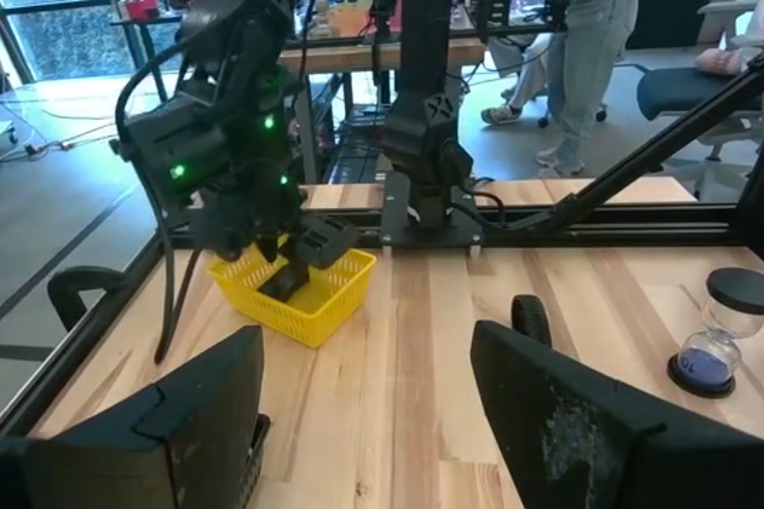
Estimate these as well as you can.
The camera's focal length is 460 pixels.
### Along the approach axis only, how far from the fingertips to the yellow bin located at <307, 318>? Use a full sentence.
The approach depth from the fingertips to the yellow bin located at <307, 318> is about 28.8 cm.

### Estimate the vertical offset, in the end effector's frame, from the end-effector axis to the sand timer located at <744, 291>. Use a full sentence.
The up/down move of the end effector in its own frame that lines it up with the sand timer located at <744, 291> is 7.7 cm down.

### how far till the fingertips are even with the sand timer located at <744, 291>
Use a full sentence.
The fingertips would draw even with the sand timer located at <744, 291> after a forward move of 20.6 cm.

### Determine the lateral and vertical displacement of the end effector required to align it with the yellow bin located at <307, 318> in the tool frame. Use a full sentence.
Aligning the claw with the yellow bin located at <307, 318> in the gripper's frame takes 3.3 cm to the left and 14.1 cm down.

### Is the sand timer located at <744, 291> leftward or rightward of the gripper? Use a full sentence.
To line up with the sand timer located at <744, 291>, the gripper must shift right.

